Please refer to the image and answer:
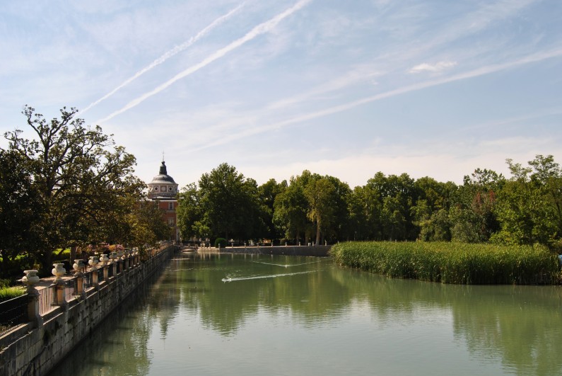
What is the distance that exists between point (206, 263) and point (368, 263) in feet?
66.2

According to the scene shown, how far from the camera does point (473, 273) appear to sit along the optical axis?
30.3 meters

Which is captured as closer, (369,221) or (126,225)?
(126,225)

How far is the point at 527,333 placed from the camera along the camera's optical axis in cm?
1789

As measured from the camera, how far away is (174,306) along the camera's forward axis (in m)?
25.7

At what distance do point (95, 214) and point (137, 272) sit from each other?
7.76 m

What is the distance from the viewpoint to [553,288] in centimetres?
2866

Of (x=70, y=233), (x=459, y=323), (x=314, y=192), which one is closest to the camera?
(x=459, y=323)

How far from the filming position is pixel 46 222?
73.3ft

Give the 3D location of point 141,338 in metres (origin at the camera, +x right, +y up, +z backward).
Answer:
(-4.54, -4.90, -18.55)

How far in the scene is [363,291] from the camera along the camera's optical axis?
3035 cm

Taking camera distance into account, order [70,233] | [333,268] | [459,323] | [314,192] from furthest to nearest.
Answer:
[314,192]
[333,268]
[70,233]
[459,323]

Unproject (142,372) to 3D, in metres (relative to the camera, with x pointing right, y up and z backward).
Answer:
(-3.44, -4.58, -14.15)

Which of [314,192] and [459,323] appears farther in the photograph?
[314,192]

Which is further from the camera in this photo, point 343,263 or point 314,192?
point 314,192

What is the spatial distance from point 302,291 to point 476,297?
952 cm

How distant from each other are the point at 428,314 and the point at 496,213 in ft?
97.0

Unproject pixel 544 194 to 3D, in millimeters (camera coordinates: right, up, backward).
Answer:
(20480, -493, -43388)

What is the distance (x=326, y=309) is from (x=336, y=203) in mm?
50821

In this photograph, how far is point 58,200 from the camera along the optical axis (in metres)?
25.6

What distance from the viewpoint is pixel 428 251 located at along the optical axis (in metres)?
34.4

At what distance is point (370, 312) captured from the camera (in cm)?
2268

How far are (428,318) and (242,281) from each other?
18.0m
